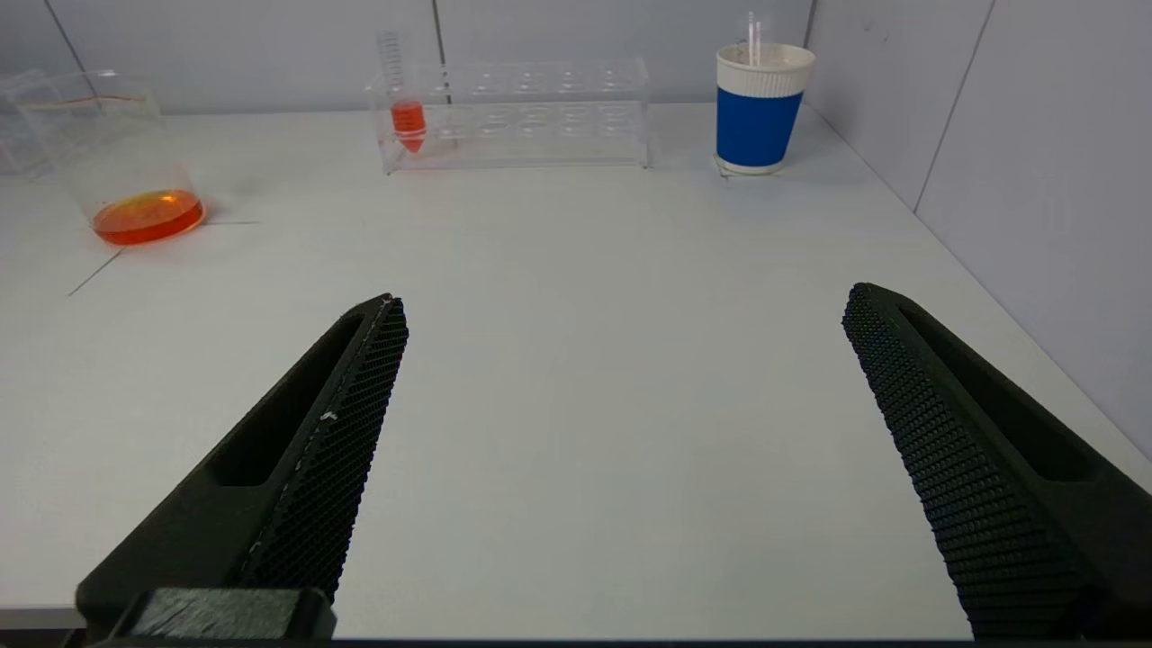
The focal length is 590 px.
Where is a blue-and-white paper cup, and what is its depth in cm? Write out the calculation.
Pixel: (758, 88)
Opposite edges: (717, 108), (797, 108)
Size in the image = 797 - 717 = 80 px
Physical size ≈ 6.3 cm
Distance = focal length × physical size / size in the image = 590 × 6.3 / 80 = 46.5 cm
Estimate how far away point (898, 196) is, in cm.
47.2
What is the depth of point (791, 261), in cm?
39.8
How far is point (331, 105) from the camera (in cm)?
66.8
